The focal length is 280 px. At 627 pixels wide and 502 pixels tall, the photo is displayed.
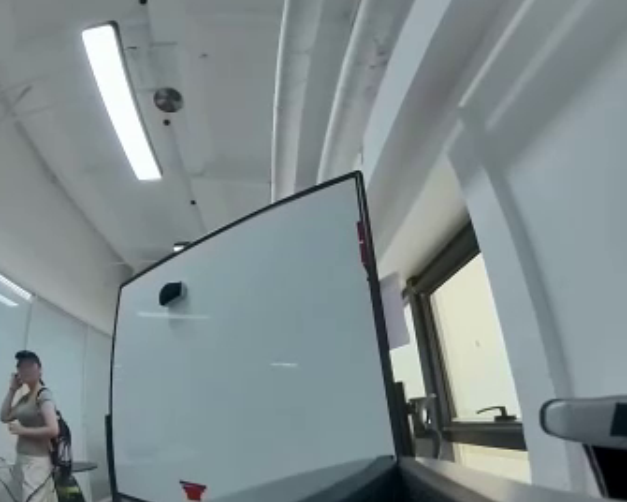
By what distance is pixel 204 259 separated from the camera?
99.1cm

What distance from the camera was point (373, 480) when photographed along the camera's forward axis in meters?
0.073

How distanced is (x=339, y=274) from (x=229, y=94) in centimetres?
221.8

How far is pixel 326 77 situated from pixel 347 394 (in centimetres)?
94.3

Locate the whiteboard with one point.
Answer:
(246, 345)

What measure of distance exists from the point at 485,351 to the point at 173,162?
312.4 cm

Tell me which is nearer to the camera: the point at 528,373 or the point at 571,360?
the point at 571,360

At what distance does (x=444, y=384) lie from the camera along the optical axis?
127.0 cm

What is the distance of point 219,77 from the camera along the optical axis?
217.0cm

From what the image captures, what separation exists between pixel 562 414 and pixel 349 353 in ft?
1.662

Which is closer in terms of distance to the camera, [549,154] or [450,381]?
[549,154]

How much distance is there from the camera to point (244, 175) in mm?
3018

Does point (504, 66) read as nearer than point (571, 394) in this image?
No

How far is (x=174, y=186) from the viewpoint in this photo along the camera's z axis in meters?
3.148

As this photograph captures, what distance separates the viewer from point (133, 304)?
116.1 cm

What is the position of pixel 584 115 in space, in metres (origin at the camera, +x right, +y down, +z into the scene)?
(0.495, -0.307, 0.385)

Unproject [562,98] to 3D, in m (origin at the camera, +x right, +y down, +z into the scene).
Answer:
(0.488, -0.363, 0.437)

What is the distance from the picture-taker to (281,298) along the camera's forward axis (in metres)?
0.746
